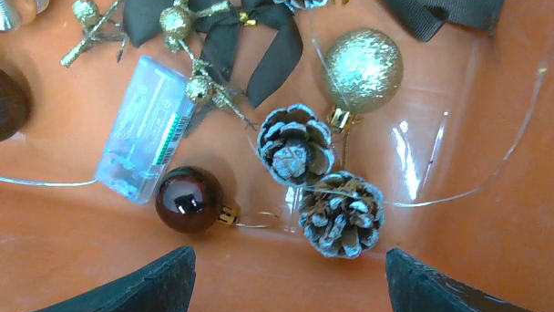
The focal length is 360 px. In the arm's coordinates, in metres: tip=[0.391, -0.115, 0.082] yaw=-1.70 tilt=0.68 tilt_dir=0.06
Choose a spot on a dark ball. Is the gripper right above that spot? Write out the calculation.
Dark ball: at (189, 199)
Where the gripper would land: (306, 219)
Gap right in the image ≈ -0.061 m
Gap up in the image ≈ 0.014 m
Image right, in the arm's axes = (cos(yaw), sin(yaw)) = (cos(-1.70), sin(-1.70)) = (-0.129, -0.992)
Image up, in the arm's axes = (-sin(yaw), cos(yaw)) = (0.992, -0.129)
Move = gap right × image right + gap up × image up = -0.061 × (-0.129, -0.992) + 0.014 × (0.992, -0.129) = (0.022, 0.059) m
Goal = tip + move = (0.391, -0.115) + (0.022, 0.059) = (0.413, -0.056) m
Length of the move = √(0.022² + 0.059²) = 0.063 m
Lined up (within 0.02 m)? 0.063 ≥ 0.02, so no
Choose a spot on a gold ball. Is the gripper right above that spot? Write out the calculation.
Gold ball: at (175, 18)
Where the gripper would land: (306, 219)
Gap right in the image ≈ -0.067 m
Gap up in the image ≈ 0.107 m
Image right, in the arm's axes = (cos(yaw), sin(yaw)) = (cos(-1.70), sin(-1.70)) = (-0.129, -0.992)
Image up, in the arm's axes = (-sin(yaw), cos(yaw)) = (0.992, -0.129)
Move = gap right × image right + gap up × image up = -0.067 × (-0.129, -0.992) + 0.107 × (0.992, -0.129) = (0.115, 0.053) m
Goal = tip + move = (0.391, -0.115) + (0.115, 0.053) = (0.506, -0.062) m
Length of the move = √(0.115² + 0.053²) = 0.127 m
Lined up (within 0.02 m)? 0.127 ≥ 0.02, so no
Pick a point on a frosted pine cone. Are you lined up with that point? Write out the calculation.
Frosted pine cone: at (341, 223)
Where the gripper would land: (306, 219)
Gap right in the image ≈ 0.021 m
Gap up in the image ≈ 0.008 m
Image right, in the arm's axes = (cos(yaw), sin(yaw)) = (cos(-1.70), sin(-1.70)) = (-0.129, -0.992)
Image up, in the arm's axes = (-sin(yaw), cos(yaw)) = (0.992, -0.129)
Move = gap right × image right + gap up × image up = 0.021 × (-0.129, -0.992) + 0.008 × (0.992, -0.129) = (0.005, -0.022) m
Goal = tip + move = (0.391, -0.115) + (0.005, -0.022) = (0.396, -0.137) m
Length of the move = √(0.005² + (-0.022)²) = 0.023 m
Lined up (within 0.02 m)? 0.023 ≥ 0.02, so no
